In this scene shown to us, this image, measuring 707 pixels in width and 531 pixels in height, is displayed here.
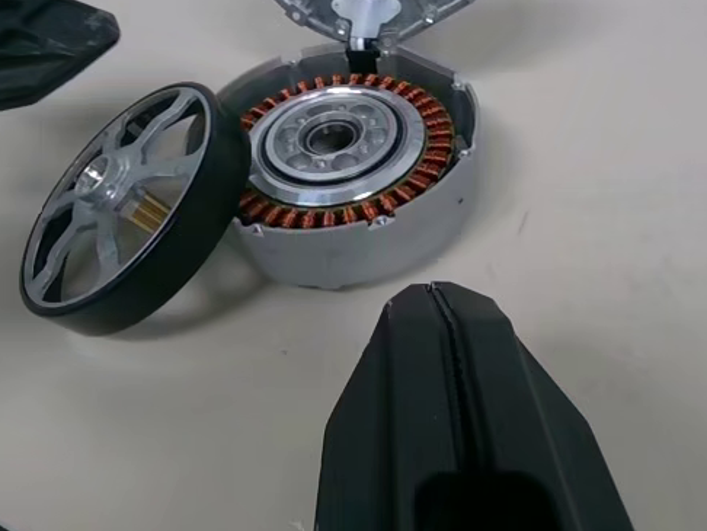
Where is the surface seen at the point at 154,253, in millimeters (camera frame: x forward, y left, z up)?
(144, 49, 3)

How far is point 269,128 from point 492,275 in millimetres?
88

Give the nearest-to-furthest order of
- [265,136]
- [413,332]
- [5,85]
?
[413,332]
[5,85]
[265,136]

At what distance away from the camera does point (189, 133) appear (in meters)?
0.18

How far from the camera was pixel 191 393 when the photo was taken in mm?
163

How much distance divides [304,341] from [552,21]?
180 mm

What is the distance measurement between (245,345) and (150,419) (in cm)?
3.2

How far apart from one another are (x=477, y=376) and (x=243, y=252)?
129 millimetres

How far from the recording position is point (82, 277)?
0.618ft

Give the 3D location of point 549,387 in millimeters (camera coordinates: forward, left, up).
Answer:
(71, -24, -15)

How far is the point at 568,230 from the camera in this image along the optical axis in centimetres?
17.6

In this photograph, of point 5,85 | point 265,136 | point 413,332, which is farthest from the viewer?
point 265,136

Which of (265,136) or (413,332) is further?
(265,136)

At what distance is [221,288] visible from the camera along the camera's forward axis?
0.601 feet

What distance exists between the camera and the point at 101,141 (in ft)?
0.61

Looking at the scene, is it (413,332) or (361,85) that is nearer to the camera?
(413,332)

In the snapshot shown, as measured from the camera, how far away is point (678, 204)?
0.572 ft

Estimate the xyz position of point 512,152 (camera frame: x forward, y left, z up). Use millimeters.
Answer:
(200, -56, 40)

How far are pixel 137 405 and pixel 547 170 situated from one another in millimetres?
147

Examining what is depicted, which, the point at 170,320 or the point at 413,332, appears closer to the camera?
the point at 413,332

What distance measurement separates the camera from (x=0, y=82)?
0.14 meters

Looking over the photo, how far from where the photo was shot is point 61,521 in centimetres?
14.7
